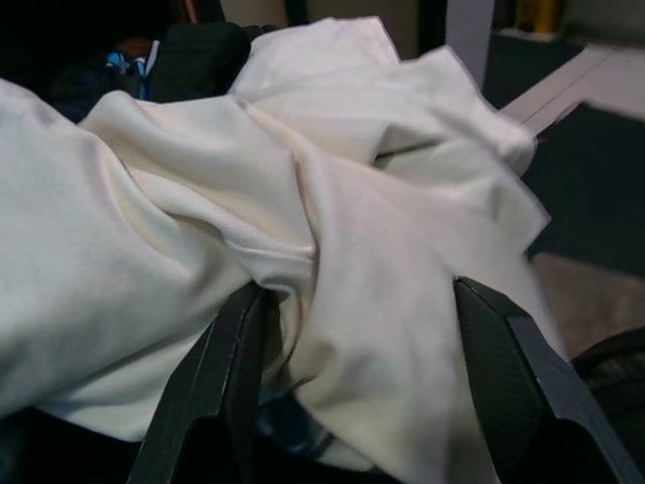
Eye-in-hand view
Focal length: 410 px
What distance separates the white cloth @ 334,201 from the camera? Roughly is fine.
10cm.
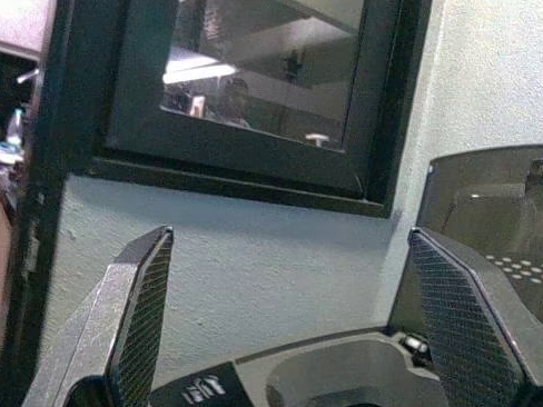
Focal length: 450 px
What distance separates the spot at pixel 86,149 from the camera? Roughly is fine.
51cm.
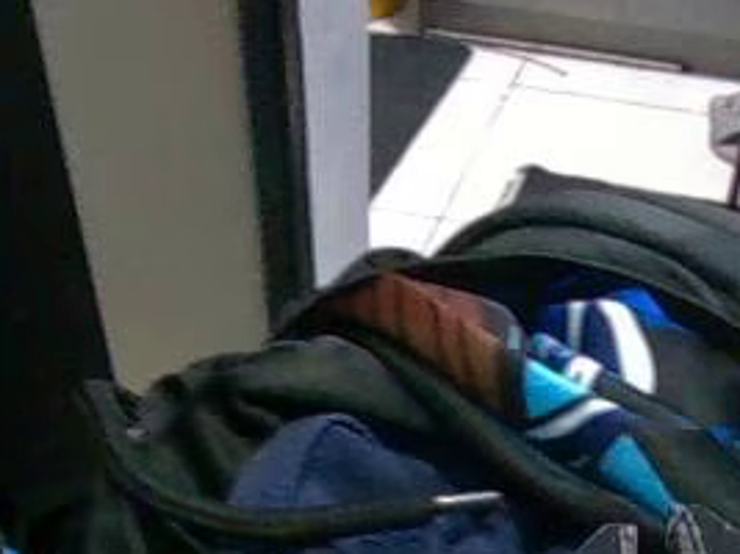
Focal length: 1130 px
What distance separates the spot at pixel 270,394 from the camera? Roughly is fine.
23cm.
